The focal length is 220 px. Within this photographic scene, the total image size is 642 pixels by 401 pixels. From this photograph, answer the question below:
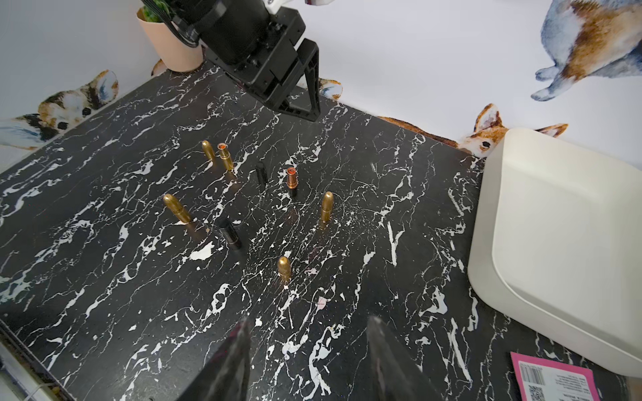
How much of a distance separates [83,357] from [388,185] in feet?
1.82

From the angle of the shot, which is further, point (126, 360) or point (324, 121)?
point (324, 121)

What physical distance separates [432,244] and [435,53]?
36.0 cm

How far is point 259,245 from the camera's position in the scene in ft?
1.31

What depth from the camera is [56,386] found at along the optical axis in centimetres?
30.1

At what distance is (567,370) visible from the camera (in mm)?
318

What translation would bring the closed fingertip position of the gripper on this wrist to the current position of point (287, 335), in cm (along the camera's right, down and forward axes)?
(-3.6, 13.1, 23.4)

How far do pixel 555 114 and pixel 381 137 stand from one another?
31.9 centimetres

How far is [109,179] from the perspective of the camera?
45.8 cm

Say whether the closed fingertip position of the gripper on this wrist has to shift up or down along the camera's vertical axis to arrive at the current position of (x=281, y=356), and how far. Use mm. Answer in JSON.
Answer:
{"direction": "down", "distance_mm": 151}

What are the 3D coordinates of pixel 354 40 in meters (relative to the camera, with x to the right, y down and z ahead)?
(0.100, -0.347, 0.516)

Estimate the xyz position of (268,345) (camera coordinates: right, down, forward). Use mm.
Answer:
(-62, 191, 323)

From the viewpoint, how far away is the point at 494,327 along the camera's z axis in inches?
13.54

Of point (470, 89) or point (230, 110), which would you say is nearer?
point (470, 89)

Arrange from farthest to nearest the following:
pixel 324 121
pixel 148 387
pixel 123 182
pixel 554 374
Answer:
pixel 324 121 > pixel 123 182 > pixel 554 374 > pixel 148 387

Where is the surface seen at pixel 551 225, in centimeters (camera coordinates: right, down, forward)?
(46.7, 4.1, 43.5)

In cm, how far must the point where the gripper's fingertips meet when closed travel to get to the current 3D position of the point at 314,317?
27.2

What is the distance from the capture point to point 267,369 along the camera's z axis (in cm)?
30.9

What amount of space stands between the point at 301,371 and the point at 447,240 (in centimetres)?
32.4

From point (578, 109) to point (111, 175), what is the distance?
909mm

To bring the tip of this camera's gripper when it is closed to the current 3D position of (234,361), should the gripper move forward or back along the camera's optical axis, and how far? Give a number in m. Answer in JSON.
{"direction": "back", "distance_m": 0.026}

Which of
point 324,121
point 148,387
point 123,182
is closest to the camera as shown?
point 148,387

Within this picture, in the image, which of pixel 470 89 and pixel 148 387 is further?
pixel 470 89

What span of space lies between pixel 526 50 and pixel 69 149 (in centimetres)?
92.2

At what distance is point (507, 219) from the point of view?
439mm

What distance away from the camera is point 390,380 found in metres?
0.07

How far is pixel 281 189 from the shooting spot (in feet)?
1.51
